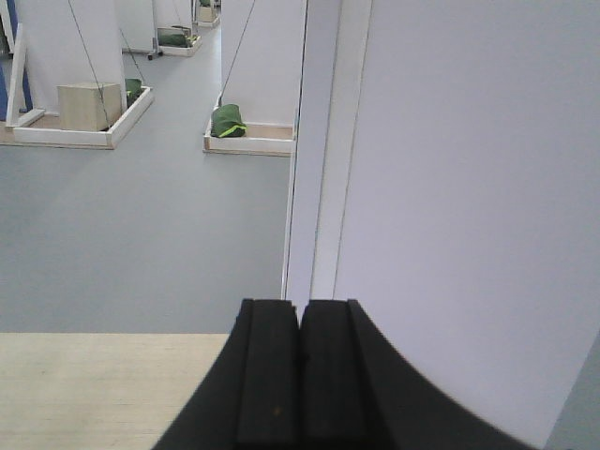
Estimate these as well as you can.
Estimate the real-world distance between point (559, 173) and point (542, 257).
119 mm
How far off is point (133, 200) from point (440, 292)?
1851 mm
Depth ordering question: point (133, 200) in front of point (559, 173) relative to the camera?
no
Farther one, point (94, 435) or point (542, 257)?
point (94, 435)
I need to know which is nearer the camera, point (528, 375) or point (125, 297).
point (528, 375)
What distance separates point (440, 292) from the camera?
630 mm
